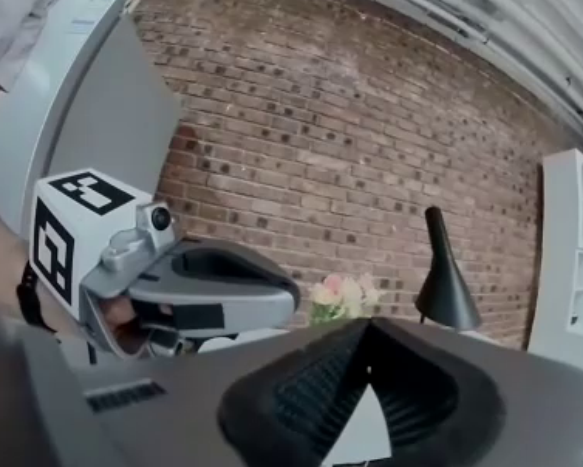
[INFO] the lamp located at (444, 280) camera range: 41.9 cm
[INFO] pixel (368, 135) range from camera: 94.7 cm
[INFO] sensor-to-pixel (373, 207) distance: 96.1 cm
